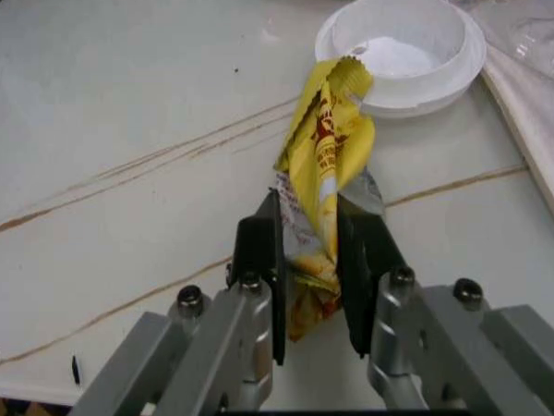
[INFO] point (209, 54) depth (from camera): 24.1 cm.
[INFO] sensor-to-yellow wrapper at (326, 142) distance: 13.6 cm.
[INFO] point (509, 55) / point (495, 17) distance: 3.8 cm.
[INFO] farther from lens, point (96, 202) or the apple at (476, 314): Not in frame.
